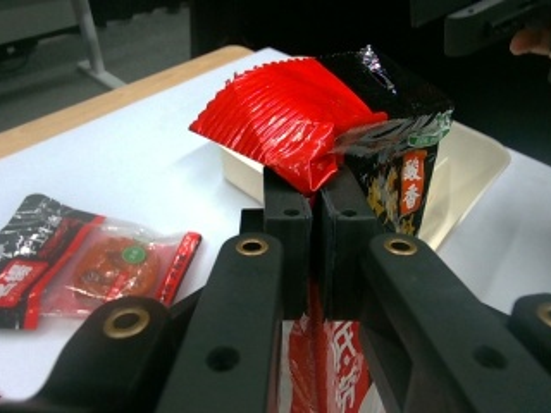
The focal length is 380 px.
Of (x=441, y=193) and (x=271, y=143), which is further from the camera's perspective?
(x=441, y=193)

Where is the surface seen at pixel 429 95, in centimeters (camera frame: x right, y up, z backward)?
(5.4, 3.9, -13.0)

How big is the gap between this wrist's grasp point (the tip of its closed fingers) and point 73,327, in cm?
23.7

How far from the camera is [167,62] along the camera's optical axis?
6.443 feet

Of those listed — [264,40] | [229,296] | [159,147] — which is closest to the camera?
[229,296]

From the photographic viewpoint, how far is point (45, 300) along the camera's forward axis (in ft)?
0.85

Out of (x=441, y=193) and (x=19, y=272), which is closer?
(x=19, y=272)

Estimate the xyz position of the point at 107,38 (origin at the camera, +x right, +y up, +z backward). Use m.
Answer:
(-0.950, 0.950, -2.109)

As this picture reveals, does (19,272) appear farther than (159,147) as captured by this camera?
No

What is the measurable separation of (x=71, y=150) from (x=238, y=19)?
1.23m

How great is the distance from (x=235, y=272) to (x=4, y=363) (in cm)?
26.4

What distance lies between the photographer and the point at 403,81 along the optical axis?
130mm

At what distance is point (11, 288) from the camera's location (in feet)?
0.87

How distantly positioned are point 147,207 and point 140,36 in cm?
216.3

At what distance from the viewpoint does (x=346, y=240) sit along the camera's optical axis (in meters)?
0.08

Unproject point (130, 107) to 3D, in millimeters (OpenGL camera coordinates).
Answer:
(-185, 126, -475)

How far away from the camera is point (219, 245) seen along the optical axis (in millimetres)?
330

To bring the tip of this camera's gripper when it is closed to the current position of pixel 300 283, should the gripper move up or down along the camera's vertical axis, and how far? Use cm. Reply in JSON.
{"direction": "down", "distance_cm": 2.2}

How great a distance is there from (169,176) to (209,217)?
2.86 inches

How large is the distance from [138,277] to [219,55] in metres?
0.47

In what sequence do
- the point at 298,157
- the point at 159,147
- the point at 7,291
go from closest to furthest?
the point at 298,157, the point at 7,291, the point at 159,147

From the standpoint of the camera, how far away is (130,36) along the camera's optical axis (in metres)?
2.15

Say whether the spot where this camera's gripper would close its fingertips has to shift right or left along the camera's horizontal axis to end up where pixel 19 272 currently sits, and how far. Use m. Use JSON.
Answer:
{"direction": "left", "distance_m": 0.198}

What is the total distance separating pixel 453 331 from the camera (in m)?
0.05

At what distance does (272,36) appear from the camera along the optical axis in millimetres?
1388

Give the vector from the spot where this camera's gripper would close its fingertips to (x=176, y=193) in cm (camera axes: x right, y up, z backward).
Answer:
(-10.4, 0.8, -26.4)
